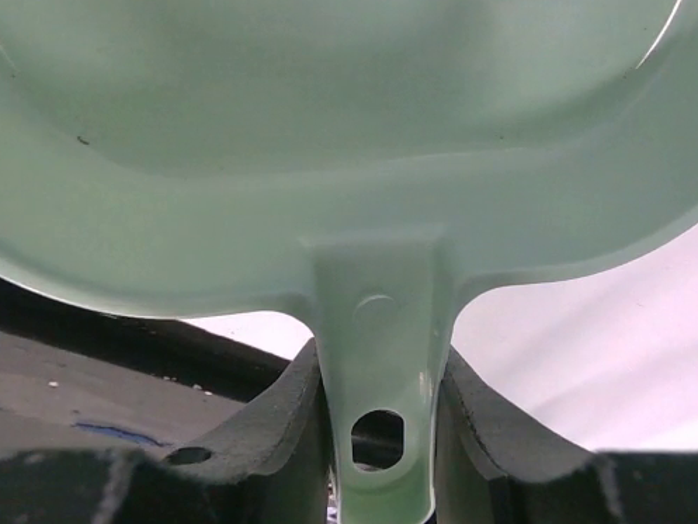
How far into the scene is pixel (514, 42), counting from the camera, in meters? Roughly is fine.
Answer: 0.11 meters.
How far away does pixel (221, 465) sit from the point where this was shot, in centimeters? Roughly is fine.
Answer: 7 centimeters.
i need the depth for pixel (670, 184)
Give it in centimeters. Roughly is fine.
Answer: 9 centimeters.
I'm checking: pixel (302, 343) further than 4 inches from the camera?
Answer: Yes.
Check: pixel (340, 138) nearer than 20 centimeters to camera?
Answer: Yes.
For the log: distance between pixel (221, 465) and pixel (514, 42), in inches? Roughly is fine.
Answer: 4 inches.
